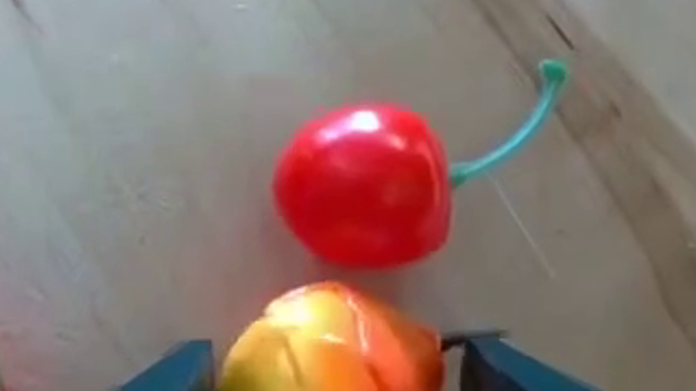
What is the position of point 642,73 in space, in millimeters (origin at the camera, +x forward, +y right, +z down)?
(130, 51, -21)

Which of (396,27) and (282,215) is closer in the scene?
(282,215)

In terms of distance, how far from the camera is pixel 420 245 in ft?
0.33

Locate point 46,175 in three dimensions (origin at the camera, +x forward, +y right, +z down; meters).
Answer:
(0.109, -0.047, -0.003)

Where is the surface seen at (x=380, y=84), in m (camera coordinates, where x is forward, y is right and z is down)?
(0.122, 0.005, -0.018)

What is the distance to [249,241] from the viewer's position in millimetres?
113

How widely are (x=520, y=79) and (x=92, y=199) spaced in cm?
7.4

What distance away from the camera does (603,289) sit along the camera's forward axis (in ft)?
0.40

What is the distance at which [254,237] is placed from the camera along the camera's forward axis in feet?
0.37

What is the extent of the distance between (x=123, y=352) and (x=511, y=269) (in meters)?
0.06

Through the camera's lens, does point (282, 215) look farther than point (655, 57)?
No

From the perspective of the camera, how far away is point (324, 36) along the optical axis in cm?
12.1

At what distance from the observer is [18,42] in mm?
112

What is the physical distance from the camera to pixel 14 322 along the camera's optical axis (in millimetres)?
104

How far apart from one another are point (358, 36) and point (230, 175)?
32 millimetres

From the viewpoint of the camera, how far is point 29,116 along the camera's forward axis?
0.362 feet

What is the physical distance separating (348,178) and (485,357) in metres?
0.03

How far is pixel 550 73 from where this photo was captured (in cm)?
12.7

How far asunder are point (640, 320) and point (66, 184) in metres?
0.10
